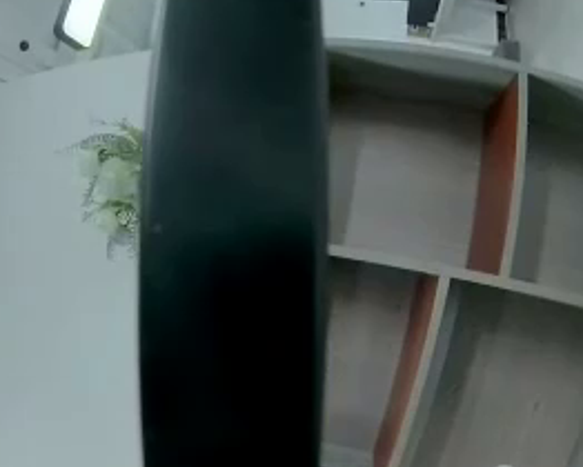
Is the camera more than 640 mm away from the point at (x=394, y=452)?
No.
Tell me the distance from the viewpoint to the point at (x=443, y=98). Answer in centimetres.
About 46.5 cm.
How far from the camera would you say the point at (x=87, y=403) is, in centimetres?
About 55.7 cm.
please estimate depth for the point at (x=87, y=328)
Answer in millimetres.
About 571 mm.
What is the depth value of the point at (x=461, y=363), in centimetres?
About 44.8 cm.
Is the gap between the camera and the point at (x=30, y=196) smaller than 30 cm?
No.
